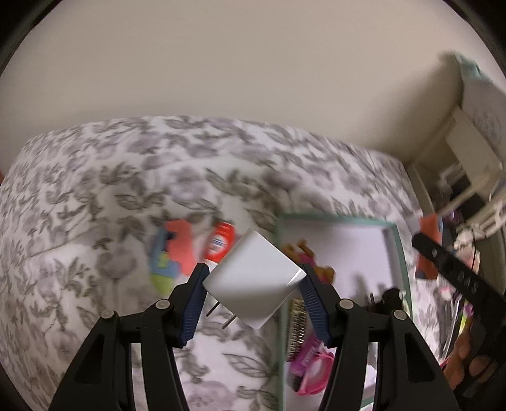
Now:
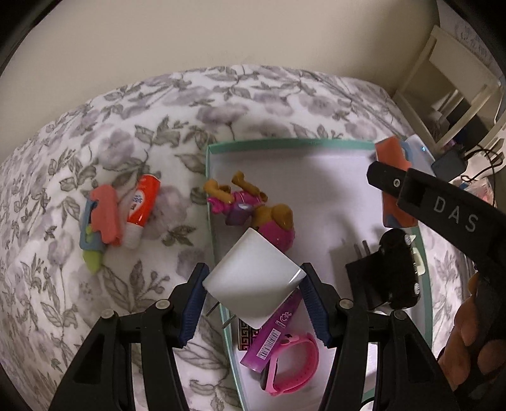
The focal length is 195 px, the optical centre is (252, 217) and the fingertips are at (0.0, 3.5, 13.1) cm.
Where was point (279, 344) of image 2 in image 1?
[313, 358]
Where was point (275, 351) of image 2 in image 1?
[311, 362]
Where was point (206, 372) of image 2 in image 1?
[254, 380]
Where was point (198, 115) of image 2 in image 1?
[263, 175]
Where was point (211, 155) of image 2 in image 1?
[280, 219]
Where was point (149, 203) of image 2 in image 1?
[229, 248]
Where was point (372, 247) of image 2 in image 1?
[376, 298]
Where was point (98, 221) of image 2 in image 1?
[175, 252]
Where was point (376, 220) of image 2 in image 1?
[380, 279]
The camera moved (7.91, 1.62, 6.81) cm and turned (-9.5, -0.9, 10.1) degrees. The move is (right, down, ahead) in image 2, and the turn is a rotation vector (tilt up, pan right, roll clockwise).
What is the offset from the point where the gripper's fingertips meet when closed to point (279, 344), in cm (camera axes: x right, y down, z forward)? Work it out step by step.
Same point in image 1: (313, 358)
Lens distortion: too large to triangulate
Depth ≈ 13.3 cm
Right of the camera ≈ 2.2 cm
Down from the camera ≈ 10.4 cm
Offset = (right, down, depth) − fingertips = (2.2, 10.4, 13.3) − (0.0, 3.5, 13.1) = (2.2, 6.9, 0.2) cm
Would the fingertips close on that exact spot? no
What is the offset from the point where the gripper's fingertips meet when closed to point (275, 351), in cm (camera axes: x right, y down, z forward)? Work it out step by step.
Same point in image 1: (311, 362)
Lens distortion: too large to triangulate
Depth ≈ 12.9 cm
Right of the camera ≈ 1.9 cm
Down from the camera ≈ 10.9 cm
Offset = (right, down, depth) − fingertips = (1.9, 10.9, 12.9) − (0.0, 3.5, 13.1) = (1.9, 7.4, -0.2) cm
Would the fingertips close on that exact spot? no
